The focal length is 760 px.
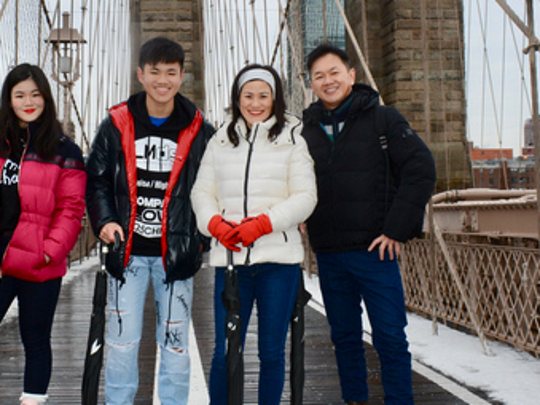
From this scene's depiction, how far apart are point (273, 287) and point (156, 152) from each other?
1.67 ft

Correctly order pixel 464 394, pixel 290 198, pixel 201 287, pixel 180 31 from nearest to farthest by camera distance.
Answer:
pixel 290 198
pixel 464 394
pixel 201 287
pixel 180 31

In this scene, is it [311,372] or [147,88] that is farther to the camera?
[311,372]

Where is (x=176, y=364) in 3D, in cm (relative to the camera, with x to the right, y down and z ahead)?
(-27, 46, 218)

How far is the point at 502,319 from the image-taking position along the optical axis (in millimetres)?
4152

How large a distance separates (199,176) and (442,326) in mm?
3276

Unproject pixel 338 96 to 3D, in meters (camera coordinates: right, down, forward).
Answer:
(0.20, -0.32, 2.27)

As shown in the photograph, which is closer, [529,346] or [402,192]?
[402,192]

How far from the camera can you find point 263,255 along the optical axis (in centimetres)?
206

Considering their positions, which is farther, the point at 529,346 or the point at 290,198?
the point at 529,346

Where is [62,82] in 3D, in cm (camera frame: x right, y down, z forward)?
(-325, -189, 1157)

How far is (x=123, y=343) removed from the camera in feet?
7.09

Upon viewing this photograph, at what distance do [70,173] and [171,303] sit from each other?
1.63 ft

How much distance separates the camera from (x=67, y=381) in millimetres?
3356

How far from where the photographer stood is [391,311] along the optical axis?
222 cm

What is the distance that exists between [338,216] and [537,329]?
2.37 meters

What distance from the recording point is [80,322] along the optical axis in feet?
16.9

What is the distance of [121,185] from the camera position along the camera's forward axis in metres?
2.16

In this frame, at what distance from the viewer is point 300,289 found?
2160 mm

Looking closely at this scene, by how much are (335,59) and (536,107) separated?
1.35 meters

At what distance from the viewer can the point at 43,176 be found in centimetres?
217

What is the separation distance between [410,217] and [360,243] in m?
0.16

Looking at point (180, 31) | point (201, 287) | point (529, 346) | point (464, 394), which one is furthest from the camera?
point (180, 31)
